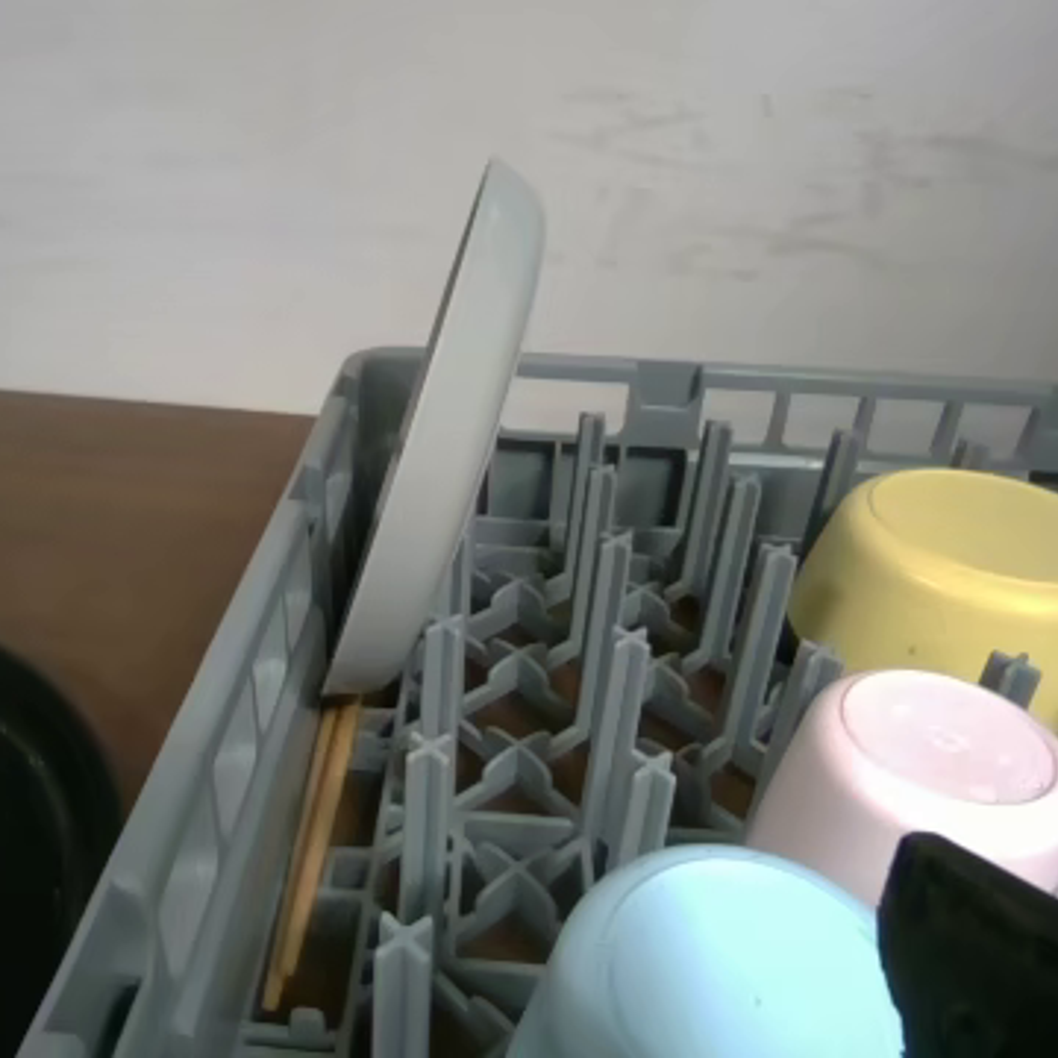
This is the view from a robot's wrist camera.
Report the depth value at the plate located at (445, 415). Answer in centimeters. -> 25.3
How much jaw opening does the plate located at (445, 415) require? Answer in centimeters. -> 2.4
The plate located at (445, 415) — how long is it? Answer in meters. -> 0.156
